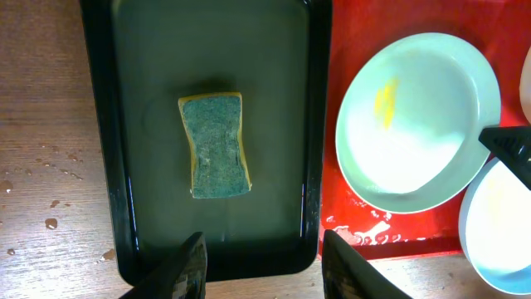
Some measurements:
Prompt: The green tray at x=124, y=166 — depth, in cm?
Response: around 25.1 centimetres

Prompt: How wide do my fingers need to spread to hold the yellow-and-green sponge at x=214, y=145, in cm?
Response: around 4.8 centimetres

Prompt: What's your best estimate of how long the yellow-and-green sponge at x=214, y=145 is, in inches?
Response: around 3.7 inches

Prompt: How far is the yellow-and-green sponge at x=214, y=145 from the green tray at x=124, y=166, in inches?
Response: around 3.5 inches

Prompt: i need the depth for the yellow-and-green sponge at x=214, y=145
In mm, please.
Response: around 240 millimetres

